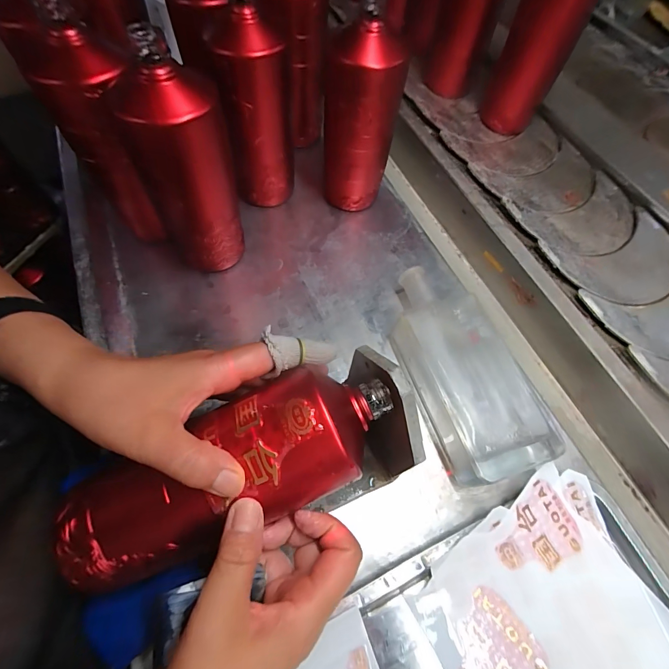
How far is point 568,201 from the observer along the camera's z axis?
0.49 metres

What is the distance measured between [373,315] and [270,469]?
24.9 cm

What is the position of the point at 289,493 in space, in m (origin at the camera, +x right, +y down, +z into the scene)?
(-0.028, 0.097, 0.212)

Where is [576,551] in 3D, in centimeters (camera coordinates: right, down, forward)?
(21.2, 19.0, 30.1)

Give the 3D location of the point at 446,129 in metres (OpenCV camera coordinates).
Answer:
(0.178, -0.325, 0.550)

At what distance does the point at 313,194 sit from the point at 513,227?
0.908ft

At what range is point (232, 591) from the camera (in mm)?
171

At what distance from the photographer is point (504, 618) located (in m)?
0.28

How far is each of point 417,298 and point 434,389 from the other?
0.11 m

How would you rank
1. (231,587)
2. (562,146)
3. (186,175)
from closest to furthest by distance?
(231,587) → (186,175) → (562,146)

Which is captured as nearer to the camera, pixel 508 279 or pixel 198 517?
pixel 198 517

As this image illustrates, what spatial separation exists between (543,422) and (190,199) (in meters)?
0.39

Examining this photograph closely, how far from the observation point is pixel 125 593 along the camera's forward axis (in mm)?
220

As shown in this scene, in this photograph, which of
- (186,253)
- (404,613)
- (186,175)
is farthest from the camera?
(186,253)

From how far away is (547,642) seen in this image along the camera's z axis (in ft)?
0.90

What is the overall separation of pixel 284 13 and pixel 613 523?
0.62 metres

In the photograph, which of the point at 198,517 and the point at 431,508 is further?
the point at 431,508

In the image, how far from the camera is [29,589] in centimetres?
22.2

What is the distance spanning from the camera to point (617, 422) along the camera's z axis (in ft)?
1.17

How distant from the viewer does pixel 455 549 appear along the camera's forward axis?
284 millimetres

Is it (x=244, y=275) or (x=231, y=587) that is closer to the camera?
(x=231, y=587)

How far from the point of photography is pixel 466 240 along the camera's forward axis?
493 mm

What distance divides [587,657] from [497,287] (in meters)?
0.37
